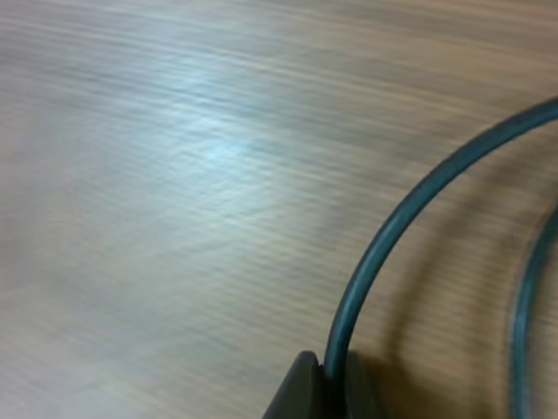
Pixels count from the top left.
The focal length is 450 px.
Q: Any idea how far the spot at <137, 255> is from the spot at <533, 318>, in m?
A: 0.095
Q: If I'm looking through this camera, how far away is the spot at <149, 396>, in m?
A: 0.116
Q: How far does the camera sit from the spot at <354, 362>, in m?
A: 0.084
